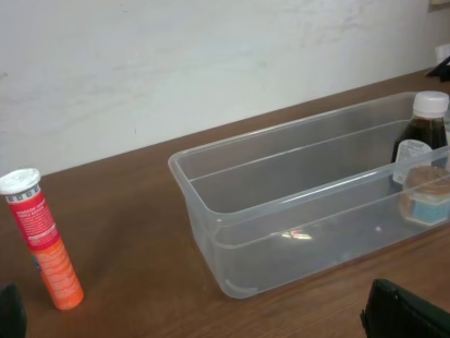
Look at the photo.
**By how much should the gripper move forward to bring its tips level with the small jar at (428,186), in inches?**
8.7 inches

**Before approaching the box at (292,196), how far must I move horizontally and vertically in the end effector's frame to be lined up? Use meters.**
right: 0.074 meters, down: 0.064 meters

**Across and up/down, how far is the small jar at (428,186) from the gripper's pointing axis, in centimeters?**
right: 21.6 centimeters, down: 8.2 centimeters

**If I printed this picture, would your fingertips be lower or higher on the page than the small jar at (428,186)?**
lower

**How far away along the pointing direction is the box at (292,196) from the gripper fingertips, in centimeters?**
17.0 centimeters

